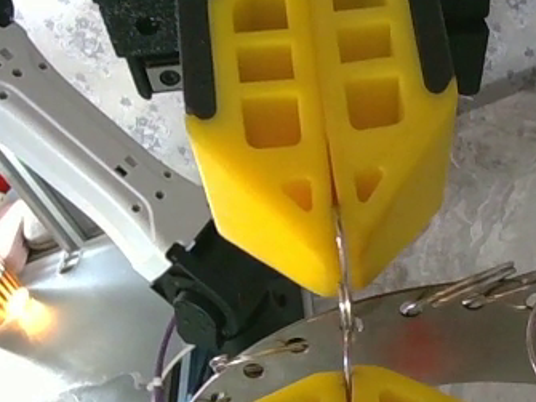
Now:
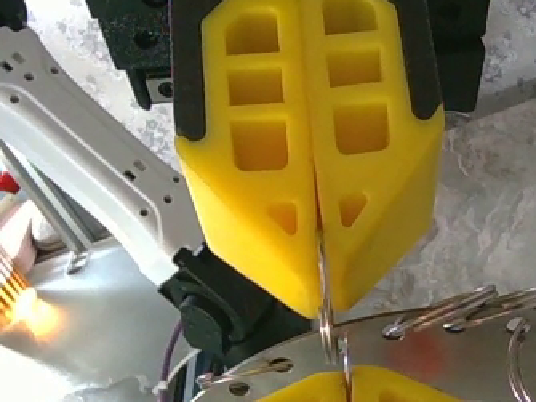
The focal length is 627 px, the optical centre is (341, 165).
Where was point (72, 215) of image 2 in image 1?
[64, 213]
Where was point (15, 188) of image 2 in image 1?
[5, 187]
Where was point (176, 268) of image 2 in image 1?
[169, 263]
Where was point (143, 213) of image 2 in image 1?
[135, 209]
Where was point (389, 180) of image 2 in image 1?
moved
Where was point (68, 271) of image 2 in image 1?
[60, 270]
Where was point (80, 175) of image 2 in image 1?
[70, 172]
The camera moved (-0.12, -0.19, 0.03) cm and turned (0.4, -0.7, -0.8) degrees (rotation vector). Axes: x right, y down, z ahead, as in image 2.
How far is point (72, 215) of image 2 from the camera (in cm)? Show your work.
Same point in image 1: (64, 213)
Lens distortion: small
Without the rotation = (64, 213) rotated by (-0.4, 0.7, 0.8) degrees = (72, 213)
Parallax in y = 213 - 215 = -2 px, too small to triangulate
Depth by eye ~ 77.2 cm
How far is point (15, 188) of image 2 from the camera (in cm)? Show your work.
Same point in image 1: (5, 187)
Lens distortion: small
Without the rotation = (5, 187) rotated by (-0.4, 0.7, 0.8) degrees = (14, 187)
Parallax in x = 14 - 15 = -1 px, too small to triangulate
Depth by eye ~ 96.8 cm
